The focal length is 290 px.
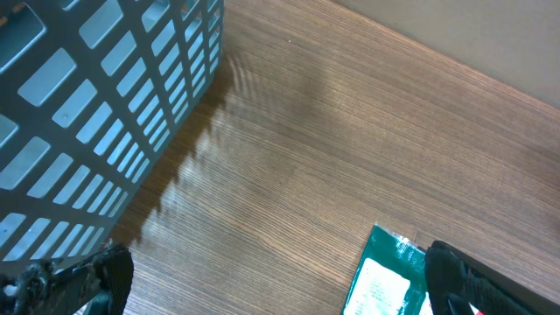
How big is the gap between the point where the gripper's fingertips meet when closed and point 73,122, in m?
0.134

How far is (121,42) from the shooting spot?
0.518 feet

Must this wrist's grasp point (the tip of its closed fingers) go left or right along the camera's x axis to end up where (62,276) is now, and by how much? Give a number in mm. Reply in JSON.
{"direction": "left", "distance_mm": 52}

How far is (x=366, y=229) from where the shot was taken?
333mm

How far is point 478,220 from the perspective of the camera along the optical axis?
35.3 cm

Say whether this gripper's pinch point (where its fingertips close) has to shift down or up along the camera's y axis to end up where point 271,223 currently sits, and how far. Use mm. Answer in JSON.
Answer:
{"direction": "down", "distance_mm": 40}

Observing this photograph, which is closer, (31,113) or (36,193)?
(31,113)

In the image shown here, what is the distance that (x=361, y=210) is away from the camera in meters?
0.340

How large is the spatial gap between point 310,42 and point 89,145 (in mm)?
337

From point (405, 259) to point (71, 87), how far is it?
13.32 inches

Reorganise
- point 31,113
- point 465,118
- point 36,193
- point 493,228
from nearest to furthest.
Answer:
point 31,113 < point 36,193 < point 493,228 < point 465,118

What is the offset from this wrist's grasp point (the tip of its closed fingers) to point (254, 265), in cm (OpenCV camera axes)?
(-2.8, 8.2, 21.0)

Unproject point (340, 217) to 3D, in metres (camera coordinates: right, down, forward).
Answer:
(0.070, 0.069, 0.334)

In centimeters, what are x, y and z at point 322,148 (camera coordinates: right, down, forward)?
(5.2, -1.3, 36.3)

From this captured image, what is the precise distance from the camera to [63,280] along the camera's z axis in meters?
0.068

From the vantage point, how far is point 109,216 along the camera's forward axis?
9.97 inches

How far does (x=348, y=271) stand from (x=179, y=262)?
0.183 metres

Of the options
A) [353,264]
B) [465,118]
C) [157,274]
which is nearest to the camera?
[157,274]

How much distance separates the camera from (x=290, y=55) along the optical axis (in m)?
0.408

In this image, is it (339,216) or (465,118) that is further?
(465,118)

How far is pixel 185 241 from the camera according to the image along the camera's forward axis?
0.305 meters

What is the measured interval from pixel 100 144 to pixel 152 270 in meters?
0.167

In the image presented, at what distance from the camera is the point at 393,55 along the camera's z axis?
0.430 meters

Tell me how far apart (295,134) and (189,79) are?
0.485 feet

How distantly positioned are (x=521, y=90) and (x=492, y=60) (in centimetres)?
7.1

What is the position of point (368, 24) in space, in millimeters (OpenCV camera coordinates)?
(139, -213, 447)

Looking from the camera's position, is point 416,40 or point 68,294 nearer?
point 68,294
